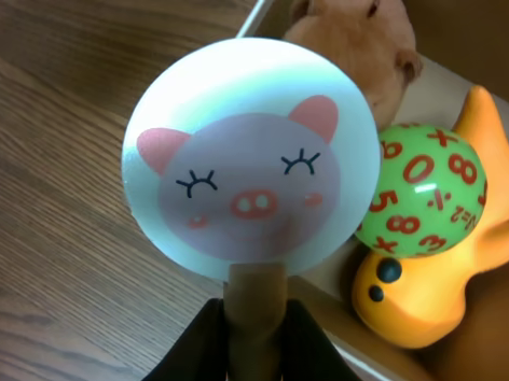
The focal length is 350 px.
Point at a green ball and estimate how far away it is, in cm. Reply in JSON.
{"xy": [422, 216], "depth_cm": 14.7}
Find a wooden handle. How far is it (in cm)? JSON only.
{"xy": [257, 285], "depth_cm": 8.1}
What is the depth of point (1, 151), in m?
0.278
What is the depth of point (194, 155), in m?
0.075
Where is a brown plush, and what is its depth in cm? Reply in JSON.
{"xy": [357, 31], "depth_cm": 15.0}
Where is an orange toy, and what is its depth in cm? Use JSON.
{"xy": [408, 294], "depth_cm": 18.4}
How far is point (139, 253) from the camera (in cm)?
26.4
